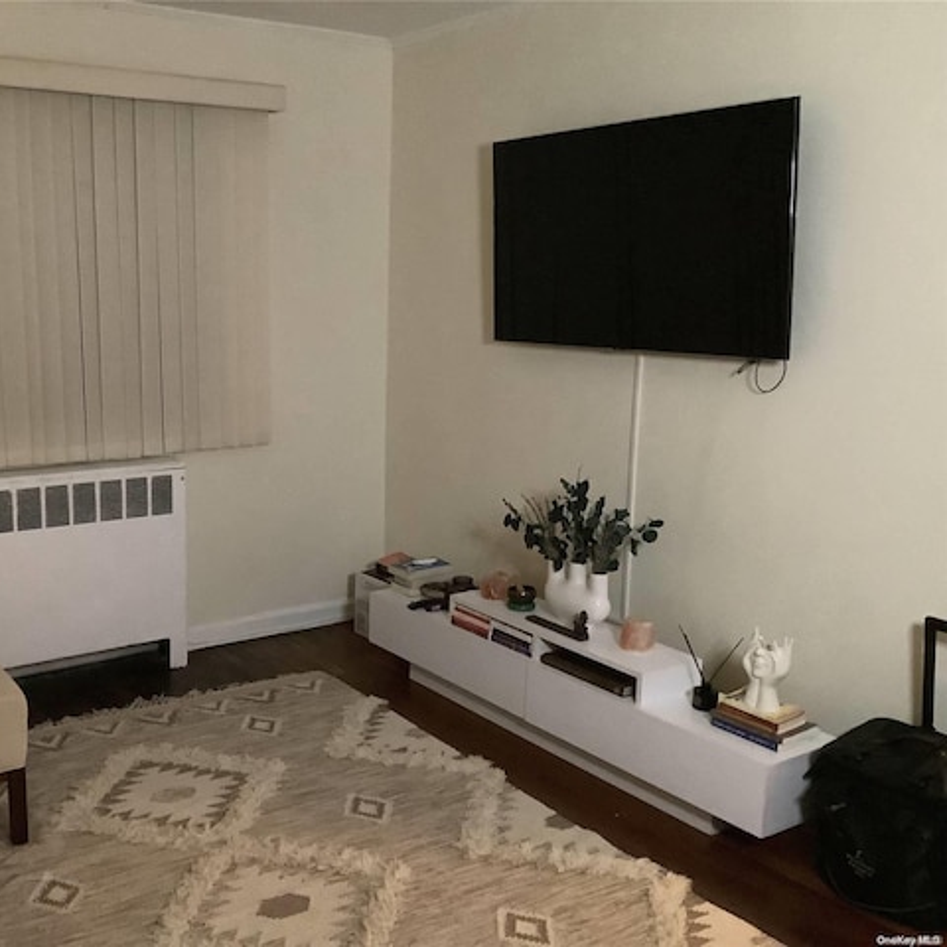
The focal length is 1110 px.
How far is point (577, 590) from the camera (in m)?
3.447
